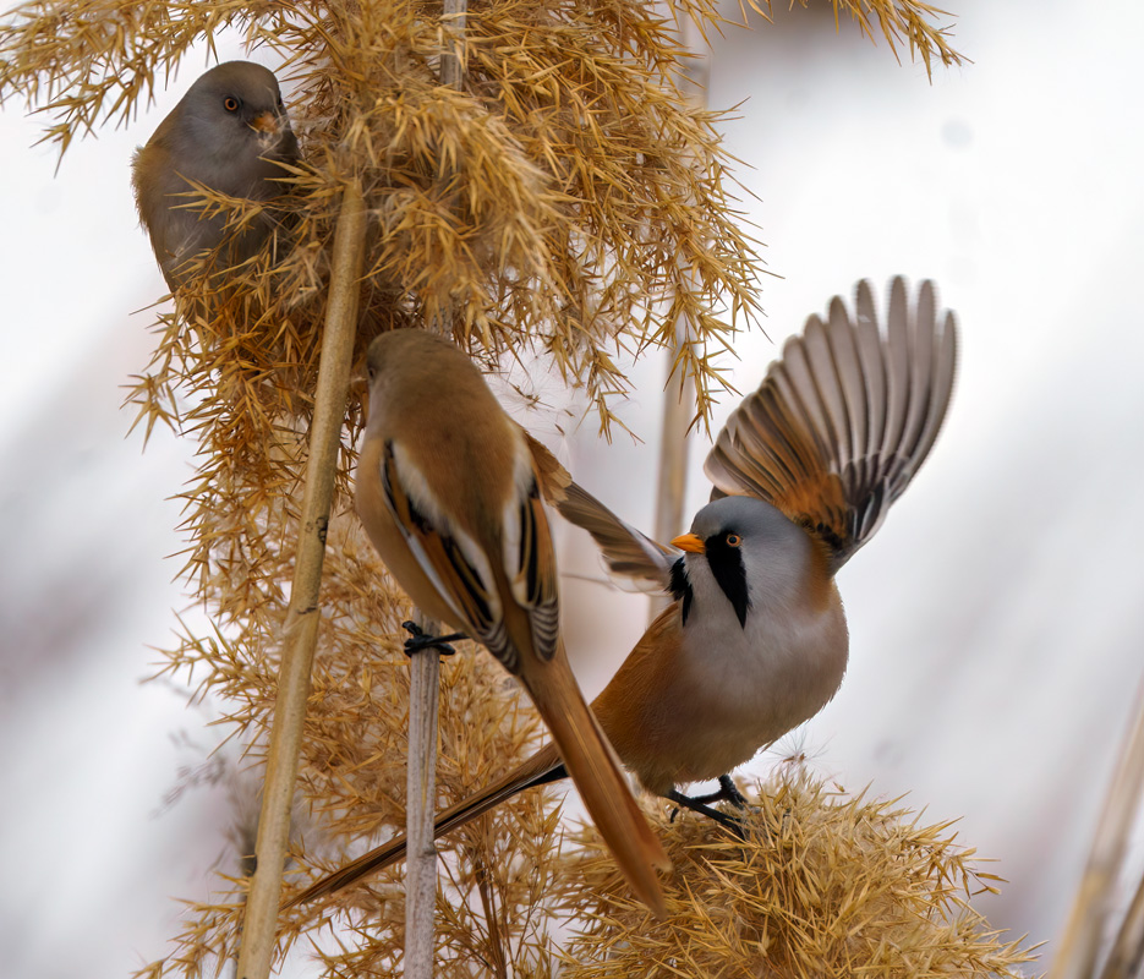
Operator: Find the distance between the grey-headed bearded reedling at (754, 557) and the camera. Report lengths in centimetres.
Robot: around 35.9 centimeters
